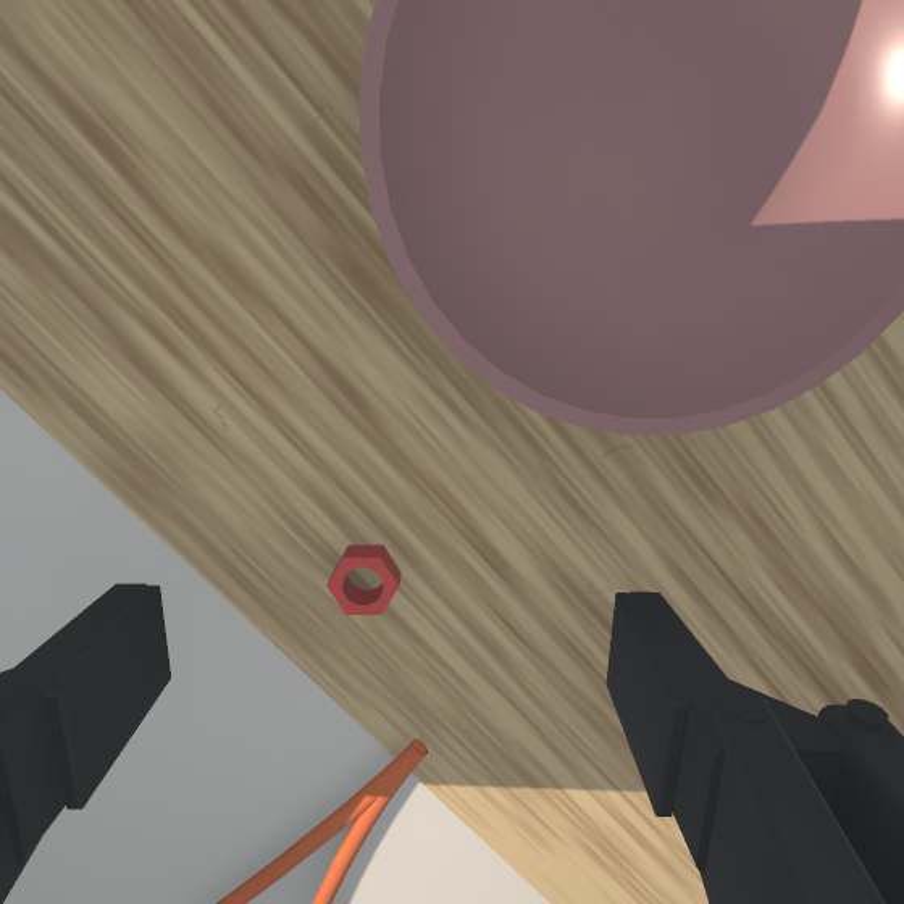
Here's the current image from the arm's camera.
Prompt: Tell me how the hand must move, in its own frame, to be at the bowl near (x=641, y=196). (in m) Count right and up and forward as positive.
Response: +0.046, +0.078, +0.017

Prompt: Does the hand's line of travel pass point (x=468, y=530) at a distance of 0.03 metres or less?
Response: yes

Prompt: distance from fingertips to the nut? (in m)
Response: 0.018

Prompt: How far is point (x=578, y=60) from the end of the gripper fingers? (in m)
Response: 0.106

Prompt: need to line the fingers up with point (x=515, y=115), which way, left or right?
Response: right

